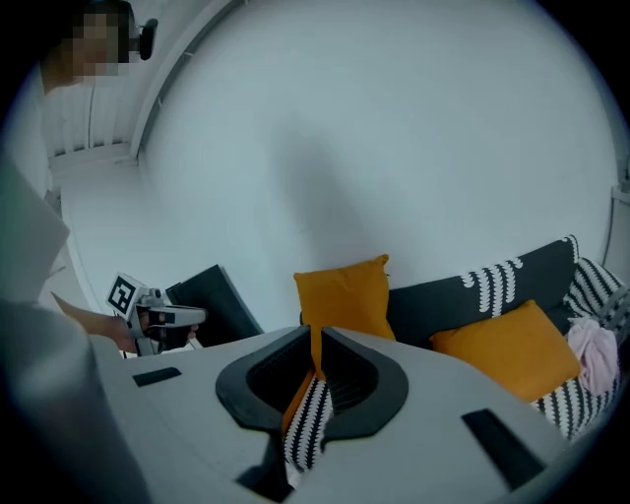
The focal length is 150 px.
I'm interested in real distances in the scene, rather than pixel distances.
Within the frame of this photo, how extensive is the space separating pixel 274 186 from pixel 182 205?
85.5cm

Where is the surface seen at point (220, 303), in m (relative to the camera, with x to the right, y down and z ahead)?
(-0.635, 0.333, 0.839)

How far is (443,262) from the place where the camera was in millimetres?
471

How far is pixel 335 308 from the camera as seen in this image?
0.489m

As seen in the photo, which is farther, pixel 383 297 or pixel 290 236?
pixel 290 236

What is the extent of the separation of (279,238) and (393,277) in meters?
0.537

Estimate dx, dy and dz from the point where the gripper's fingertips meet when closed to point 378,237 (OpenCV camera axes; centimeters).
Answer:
(23.9, -11.0, 42.7)

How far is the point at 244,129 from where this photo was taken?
0.525 m

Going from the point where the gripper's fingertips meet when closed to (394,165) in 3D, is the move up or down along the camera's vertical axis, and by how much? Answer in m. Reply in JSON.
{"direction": "up", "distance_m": 0.345}

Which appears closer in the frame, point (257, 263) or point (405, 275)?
point (405, 275)

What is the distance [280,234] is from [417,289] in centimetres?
64.7

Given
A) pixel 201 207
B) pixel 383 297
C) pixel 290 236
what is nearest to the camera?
pixel 383 297

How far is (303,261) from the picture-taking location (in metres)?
0.689

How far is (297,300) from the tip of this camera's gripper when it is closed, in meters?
0.733

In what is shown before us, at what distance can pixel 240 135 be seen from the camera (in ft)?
1.777

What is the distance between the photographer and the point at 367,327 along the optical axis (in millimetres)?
431

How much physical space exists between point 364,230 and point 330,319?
13.74 inches

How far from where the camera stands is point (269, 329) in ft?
3.355

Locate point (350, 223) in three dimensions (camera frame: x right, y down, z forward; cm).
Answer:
(13.0, -11.1, 55.1)

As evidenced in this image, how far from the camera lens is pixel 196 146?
2.089ft

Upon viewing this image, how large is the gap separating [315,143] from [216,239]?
80.4cm

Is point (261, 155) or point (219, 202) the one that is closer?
point (261, 155)

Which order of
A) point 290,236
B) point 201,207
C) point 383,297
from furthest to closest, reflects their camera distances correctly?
point 201,207, point 290,236, point 383,297

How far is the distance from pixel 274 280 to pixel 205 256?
620 millimetres

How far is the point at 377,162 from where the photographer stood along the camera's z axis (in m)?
0.436

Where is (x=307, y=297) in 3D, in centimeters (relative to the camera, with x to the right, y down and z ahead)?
(-3.6, 17.3, 55.3)

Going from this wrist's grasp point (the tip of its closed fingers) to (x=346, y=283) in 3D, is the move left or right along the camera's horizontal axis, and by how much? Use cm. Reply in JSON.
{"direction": "right", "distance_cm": 10.6}
